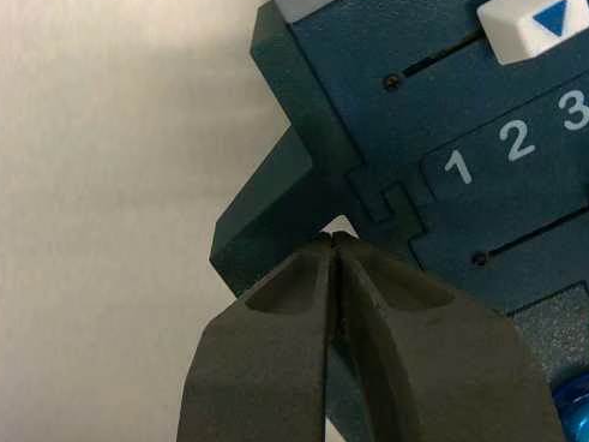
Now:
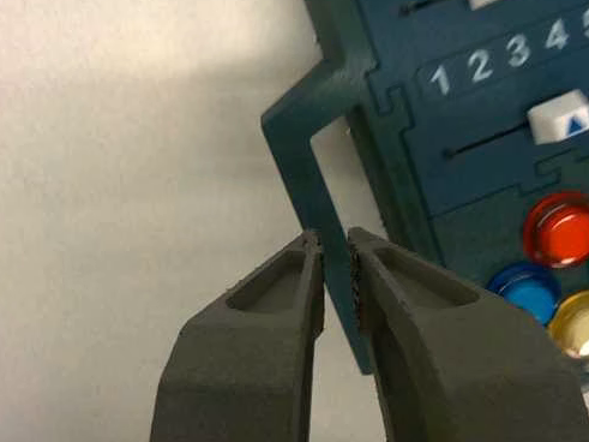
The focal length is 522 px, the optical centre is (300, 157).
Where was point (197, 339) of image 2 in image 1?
on the gripper
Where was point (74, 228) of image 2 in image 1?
out of view
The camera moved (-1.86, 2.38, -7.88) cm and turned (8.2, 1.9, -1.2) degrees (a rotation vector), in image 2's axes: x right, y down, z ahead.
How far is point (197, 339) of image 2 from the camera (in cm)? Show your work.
Same point in image 1: it moves with the camera, so can't triangulate
Depth ≈ 7.8 cm
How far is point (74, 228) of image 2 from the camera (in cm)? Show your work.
Same point in image 1: out of view, so can't triangulate
Depth ≈ 29.0 cm
